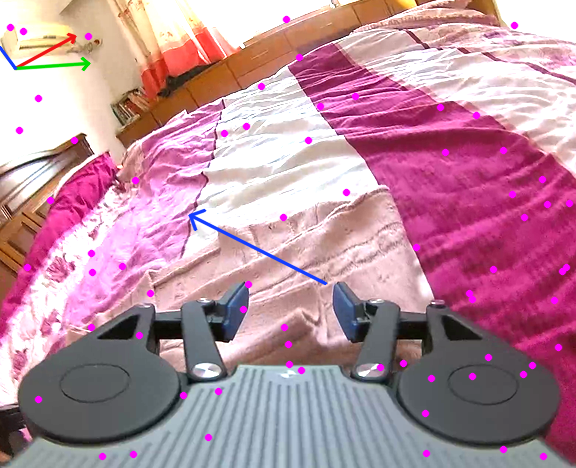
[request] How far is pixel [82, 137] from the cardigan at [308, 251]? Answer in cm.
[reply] 215.5cm
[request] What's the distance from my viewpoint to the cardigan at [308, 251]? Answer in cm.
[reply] 24.7cm
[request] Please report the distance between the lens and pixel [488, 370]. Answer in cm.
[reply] 4.7cm
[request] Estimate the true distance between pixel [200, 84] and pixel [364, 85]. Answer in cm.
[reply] 189.1cm
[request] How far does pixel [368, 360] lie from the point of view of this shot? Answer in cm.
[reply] 6.2cm
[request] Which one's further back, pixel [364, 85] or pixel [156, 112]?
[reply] Pixel [156, 112]
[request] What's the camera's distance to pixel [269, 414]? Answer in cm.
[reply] 4.5cm
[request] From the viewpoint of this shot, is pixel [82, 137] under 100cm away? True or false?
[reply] False
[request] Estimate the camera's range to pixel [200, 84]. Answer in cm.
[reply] 194.6cm
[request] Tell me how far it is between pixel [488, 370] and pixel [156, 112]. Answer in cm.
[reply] 253.7cm
